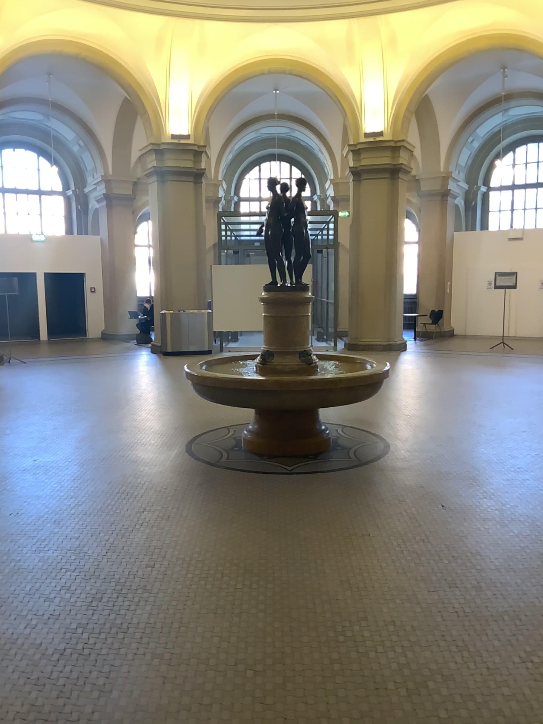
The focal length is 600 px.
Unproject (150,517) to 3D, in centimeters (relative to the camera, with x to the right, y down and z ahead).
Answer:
(-80, 109, 399)

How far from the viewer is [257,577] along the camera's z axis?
318 cm

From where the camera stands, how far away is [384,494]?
4.39 m

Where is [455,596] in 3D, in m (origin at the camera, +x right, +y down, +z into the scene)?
(0.92, 1.20, 2.97)

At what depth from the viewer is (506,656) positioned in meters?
2.50

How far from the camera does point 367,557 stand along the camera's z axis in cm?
341

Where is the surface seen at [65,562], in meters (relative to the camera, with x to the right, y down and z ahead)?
(-1.15, 1.17, 3.35)

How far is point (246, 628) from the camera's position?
2.71 m

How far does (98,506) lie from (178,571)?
1.18 m

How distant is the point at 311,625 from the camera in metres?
2.73

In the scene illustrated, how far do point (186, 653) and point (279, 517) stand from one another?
1539 millimetres

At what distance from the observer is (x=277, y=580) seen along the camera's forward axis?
315 centimetres

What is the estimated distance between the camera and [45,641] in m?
2.61

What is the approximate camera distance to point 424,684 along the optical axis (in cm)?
233

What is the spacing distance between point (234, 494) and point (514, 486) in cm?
209
